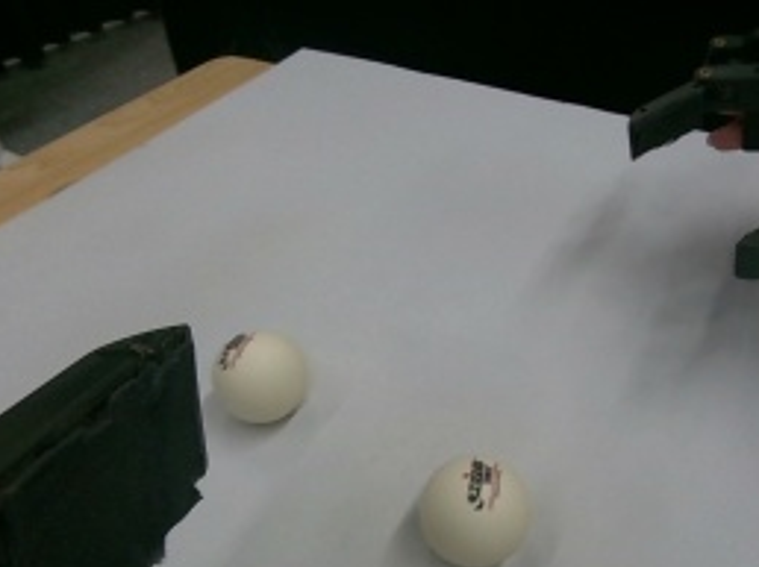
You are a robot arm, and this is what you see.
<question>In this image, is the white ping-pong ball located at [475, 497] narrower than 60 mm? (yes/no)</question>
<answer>Yes.</answer>
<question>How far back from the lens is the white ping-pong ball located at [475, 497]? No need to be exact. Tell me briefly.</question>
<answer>Depth: 215 mm.</answer>
